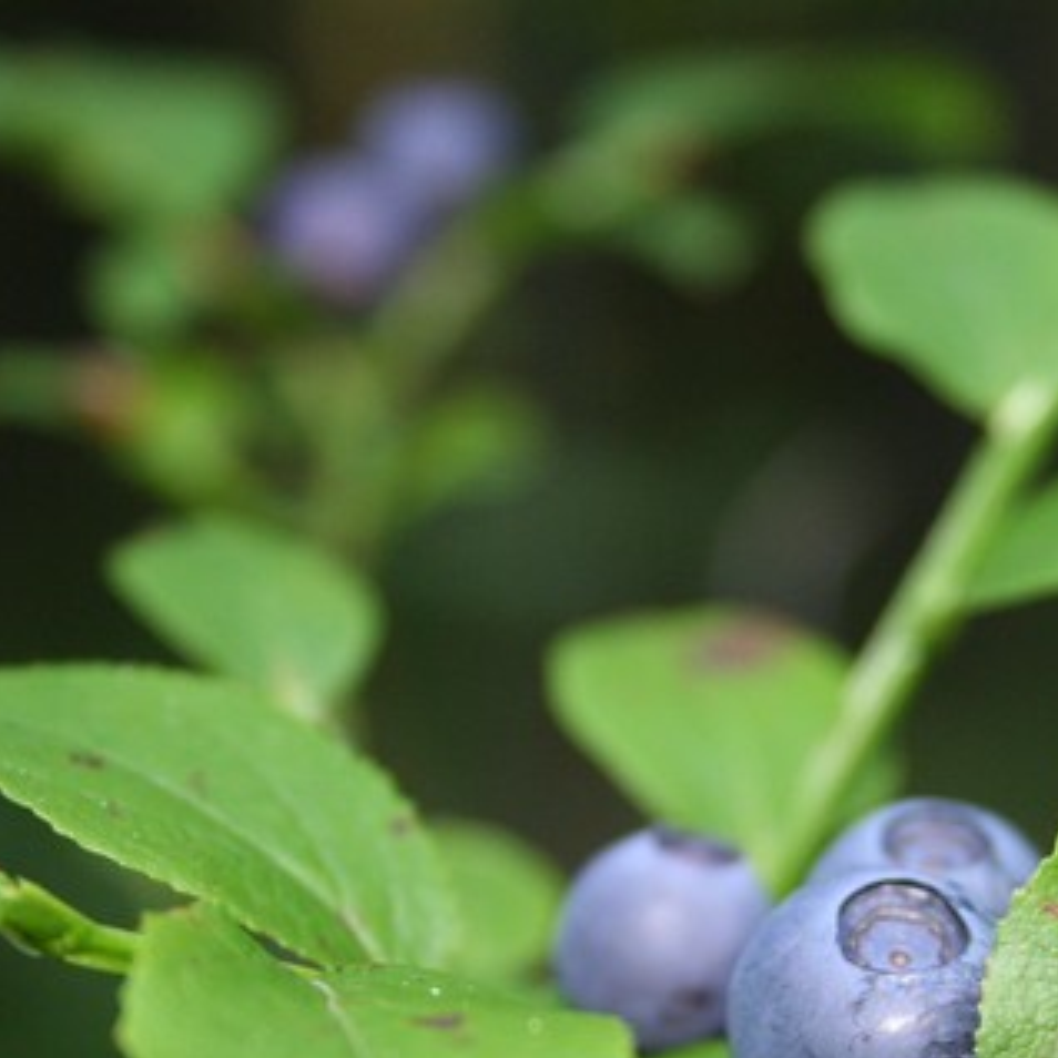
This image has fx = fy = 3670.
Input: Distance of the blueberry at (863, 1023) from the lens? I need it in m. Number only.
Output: 0.096
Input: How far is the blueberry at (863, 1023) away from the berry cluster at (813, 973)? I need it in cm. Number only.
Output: 0.2
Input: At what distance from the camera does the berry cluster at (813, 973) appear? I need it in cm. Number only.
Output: 9.7
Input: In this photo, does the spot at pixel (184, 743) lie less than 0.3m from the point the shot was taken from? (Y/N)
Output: Y
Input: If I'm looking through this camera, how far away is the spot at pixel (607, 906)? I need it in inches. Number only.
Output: 4.3
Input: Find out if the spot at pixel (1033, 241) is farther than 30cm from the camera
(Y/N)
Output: N
